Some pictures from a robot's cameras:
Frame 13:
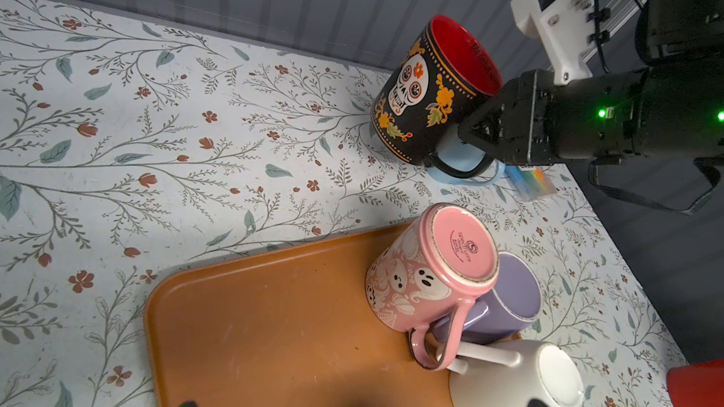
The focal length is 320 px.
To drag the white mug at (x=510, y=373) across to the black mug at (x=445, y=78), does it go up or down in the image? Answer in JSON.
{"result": "up"}
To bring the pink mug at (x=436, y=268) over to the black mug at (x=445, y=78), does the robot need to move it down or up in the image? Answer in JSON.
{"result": "up"}
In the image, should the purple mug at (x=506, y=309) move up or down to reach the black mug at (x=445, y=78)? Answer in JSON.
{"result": "up"}
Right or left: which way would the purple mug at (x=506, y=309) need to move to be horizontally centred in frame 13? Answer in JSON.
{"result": "left"}
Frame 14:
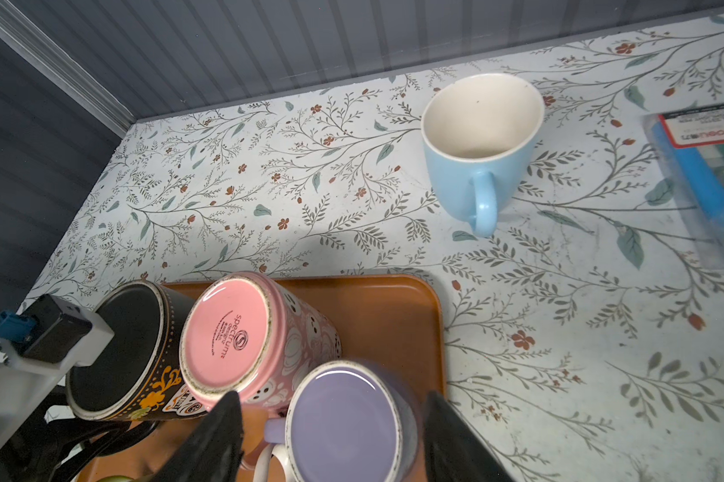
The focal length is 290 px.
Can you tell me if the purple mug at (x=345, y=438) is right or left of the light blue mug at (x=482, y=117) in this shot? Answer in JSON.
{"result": "left"}
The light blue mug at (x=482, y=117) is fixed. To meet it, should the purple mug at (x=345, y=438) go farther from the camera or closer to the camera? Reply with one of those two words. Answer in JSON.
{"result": "farther"}
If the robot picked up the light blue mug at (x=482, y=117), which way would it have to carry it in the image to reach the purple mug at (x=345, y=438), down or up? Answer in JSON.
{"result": "down"}
